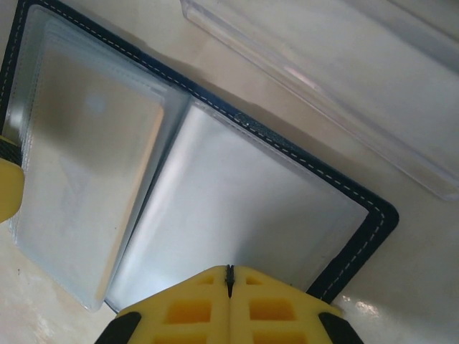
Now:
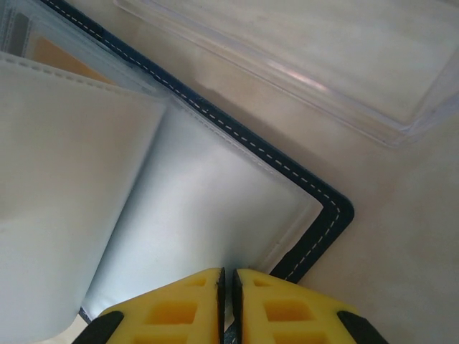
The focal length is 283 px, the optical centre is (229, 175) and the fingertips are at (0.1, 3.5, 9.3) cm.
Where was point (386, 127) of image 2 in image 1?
[442, 180]
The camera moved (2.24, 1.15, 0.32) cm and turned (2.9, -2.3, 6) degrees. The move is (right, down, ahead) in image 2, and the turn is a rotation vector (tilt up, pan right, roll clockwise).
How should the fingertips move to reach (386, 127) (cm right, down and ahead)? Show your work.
In image 1: (442, 180)
Lens distortion: small
Without the rotation = (442, 180) rotated by (-2.9, 2.3, -6) degrees = (460, 171)
Parallax in x = 460 - 386 = 74 px
Pixels from centre = 460 - 229 = 231 px
Depth = (focal length * move right - pixels from centre * move ahead) / parallax = (283 * 2.24 - 231 * 0.32) / 74 = (633.92 - 73.92) / 74 = 560 / 74 = 7.6 cm
Right of the camera = (x - centre x) * depth / focal length = (386 - 229) * 7.6 / 283 = 4.2 cm
Down from the camera = (y - centre y) * depth / focal length = (127 - 175) * 7.6 / 283 = -1.3 cm
Offset = (right, down, depth) - fingertips = (4.2, -1.3, 7.6) - (0.1, 3.5, 9.3) = (4.1, -4.8, -1.7) cm
Is that point where the fingertips would close? no
